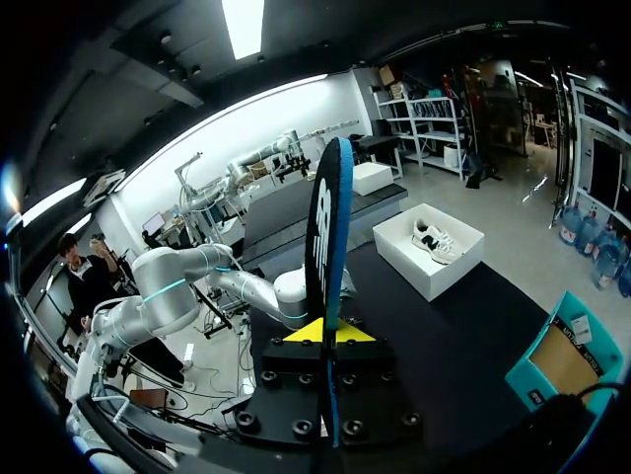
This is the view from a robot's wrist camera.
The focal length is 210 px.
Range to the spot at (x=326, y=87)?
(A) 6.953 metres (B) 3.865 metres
B

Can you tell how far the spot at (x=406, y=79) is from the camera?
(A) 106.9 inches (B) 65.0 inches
A

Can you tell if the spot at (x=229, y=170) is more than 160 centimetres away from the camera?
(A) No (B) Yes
A

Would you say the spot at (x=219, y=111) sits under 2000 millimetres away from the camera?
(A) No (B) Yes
A

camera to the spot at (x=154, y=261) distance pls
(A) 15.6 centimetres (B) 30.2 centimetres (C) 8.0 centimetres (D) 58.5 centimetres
B

